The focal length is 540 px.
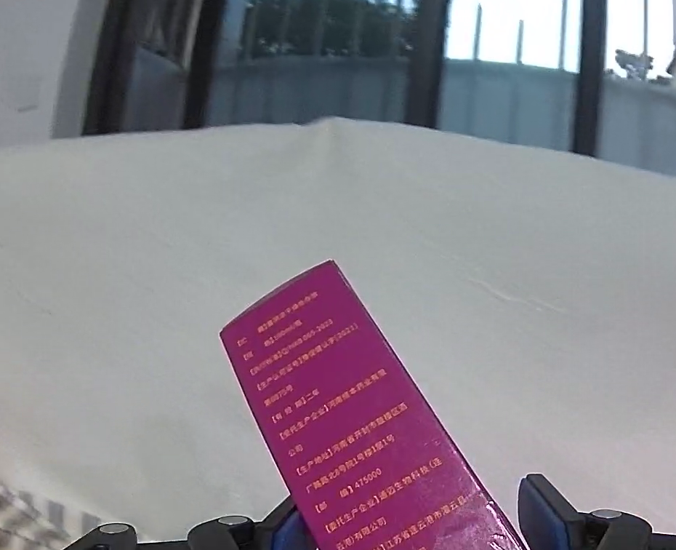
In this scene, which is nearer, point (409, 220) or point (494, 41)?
point (409, 220)

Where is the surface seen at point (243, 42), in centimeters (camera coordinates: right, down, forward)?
(-27.4, -64.2, 138.3)

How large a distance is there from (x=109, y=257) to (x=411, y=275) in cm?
36.9

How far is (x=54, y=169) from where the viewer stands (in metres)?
0.68

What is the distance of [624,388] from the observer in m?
0.43

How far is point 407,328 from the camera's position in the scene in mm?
505

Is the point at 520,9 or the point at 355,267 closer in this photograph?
the point at 355,267

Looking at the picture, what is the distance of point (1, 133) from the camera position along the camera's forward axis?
119.4 centimetres

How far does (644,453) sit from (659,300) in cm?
14.3

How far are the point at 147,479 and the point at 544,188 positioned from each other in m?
0.54

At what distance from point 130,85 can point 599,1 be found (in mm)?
1143

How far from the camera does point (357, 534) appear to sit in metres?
0.10

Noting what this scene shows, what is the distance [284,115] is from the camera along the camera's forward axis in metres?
1.33

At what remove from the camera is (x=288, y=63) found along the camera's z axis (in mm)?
1354

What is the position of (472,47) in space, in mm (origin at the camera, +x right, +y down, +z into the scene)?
(294, -548, 1180)

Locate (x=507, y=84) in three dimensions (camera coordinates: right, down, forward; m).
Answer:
(0.366, -0.445, 1.144)

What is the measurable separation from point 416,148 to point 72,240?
0.44 meters

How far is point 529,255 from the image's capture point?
0.48 metres

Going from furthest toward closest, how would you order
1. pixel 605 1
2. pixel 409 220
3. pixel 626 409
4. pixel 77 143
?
pixel 605 1, pixel 77 143, pixel 409 220, pixel 626 409

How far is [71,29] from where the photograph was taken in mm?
1176

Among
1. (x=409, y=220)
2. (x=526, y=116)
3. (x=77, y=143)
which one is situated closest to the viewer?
(x=409, y=220)

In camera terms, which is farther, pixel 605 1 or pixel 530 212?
pixel 605 1

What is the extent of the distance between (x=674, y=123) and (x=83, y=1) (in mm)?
1542
